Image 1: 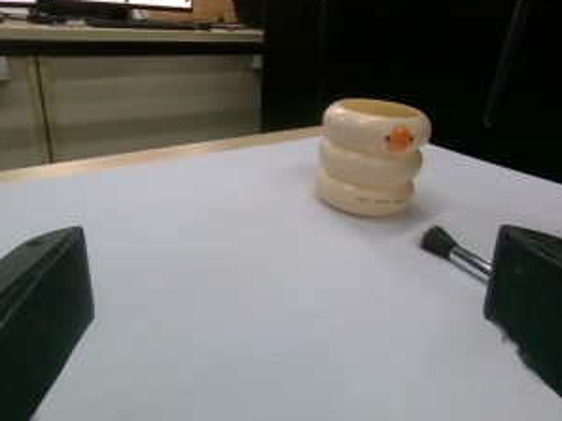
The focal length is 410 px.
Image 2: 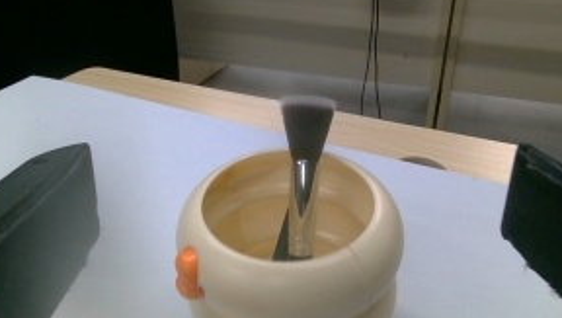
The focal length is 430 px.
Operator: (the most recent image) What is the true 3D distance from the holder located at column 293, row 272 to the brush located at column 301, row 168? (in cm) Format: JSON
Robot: {"result_cm": 5.6}
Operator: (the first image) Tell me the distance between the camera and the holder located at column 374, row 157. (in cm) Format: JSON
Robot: {"result_cm": 38.5}
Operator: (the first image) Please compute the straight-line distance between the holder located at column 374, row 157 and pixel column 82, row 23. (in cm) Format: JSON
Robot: {"result_cm": 159.6}
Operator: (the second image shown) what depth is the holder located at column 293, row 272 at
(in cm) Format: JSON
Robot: {"result_cm": 15.9}
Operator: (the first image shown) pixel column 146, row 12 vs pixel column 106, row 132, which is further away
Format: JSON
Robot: {"result": "pixel column 146, row 12"}
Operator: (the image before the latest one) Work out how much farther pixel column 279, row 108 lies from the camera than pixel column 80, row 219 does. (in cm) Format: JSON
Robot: {"result_cm": 119.0}
